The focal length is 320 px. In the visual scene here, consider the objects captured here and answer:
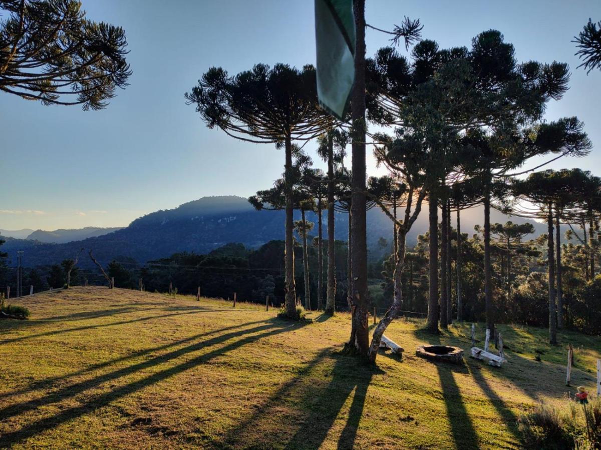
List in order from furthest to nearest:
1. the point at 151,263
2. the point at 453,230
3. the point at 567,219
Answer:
the point at 151,263, the point at 453,230, the point at 567,219

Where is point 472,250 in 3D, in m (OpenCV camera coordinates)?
(16.53, 2.43, 30.59)

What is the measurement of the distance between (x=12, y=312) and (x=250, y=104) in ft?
35.4

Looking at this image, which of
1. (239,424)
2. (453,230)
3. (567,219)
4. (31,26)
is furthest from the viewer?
(453,230)

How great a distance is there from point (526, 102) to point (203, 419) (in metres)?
8.83

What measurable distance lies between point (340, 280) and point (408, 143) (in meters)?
36.2

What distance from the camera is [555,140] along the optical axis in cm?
1332

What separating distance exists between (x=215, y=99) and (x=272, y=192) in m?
4.58

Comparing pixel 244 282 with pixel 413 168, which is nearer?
pixel 413 168

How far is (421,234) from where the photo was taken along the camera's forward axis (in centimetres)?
3475

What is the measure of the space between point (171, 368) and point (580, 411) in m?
6.71

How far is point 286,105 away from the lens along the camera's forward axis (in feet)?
43.4

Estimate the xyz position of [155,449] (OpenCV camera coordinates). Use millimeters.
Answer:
(-1549, 2399, 3400)

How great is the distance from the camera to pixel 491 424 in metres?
4.82

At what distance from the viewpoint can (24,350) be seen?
6.32 m

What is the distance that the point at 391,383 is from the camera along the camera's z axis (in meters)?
6.31

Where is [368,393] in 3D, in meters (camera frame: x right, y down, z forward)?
(1.19, 2.97, 5.61)

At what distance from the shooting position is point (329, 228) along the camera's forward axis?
17.8 m

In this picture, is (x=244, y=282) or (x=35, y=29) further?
(x=244, y=282)

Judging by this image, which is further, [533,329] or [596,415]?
[533,329]

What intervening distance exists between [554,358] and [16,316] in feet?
66.1

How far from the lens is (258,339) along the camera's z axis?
8.91 m

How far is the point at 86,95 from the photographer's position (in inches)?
335
